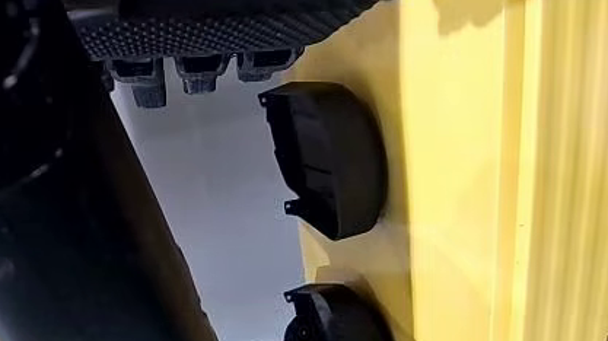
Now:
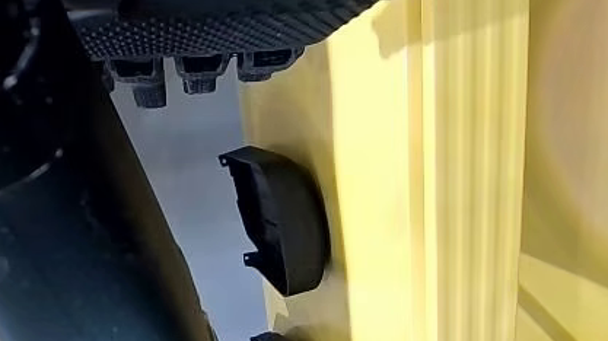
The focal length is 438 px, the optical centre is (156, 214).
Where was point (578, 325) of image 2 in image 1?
out of view
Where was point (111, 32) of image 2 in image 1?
on the gripper
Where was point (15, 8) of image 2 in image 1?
on the gripper
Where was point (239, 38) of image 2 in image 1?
on the gripper
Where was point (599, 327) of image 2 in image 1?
out of view
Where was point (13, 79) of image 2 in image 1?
on the gripper
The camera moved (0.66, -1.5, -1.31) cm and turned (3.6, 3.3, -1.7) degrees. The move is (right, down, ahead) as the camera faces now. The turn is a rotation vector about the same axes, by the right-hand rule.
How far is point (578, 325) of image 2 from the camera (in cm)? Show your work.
In image 1: out of view, so can't triangulate
Depth by eye: about 57.7 cm
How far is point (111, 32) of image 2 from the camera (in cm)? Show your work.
In image 1: it moves with the camera, so can't triangulate
Depth by eye: about 6.6 cm
